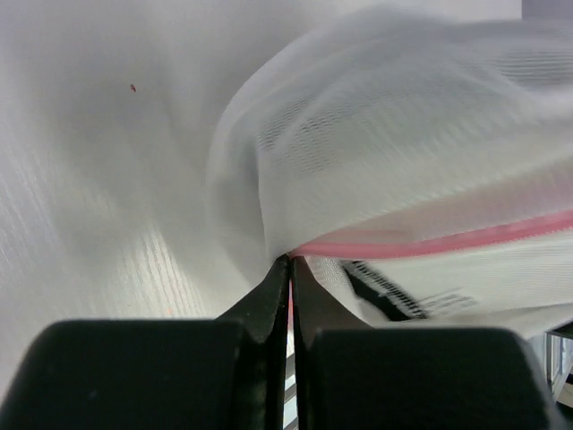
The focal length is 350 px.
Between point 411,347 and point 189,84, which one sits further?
point 189,84

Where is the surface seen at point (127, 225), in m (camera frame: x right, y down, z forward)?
(-0.087, 0.005, 0.185)

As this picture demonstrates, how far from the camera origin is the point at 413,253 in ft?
0.428

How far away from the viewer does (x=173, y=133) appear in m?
0.196

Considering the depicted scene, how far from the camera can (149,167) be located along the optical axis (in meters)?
0.189

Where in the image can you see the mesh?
(403,152)

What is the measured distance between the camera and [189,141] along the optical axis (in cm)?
20.2

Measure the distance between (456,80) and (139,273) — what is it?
0.176 metres

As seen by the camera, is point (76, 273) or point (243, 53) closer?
point (76, 273)

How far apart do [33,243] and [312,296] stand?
5.51 inches

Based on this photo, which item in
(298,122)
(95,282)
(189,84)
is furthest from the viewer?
(189,84)

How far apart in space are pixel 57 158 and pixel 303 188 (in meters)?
0.118

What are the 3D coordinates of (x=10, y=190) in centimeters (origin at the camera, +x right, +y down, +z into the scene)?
(-12.3, -1.2, 15.2)

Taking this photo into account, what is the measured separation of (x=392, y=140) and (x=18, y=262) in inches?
6.66

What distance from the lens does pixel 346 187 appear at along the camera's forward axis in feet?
0.426

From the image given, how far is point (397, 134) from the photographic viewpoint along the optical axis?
0.122 m

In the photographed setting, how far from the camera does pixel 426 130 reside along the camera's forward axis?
11.8 cm

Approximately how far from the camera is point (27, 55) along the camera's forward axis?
152 mm
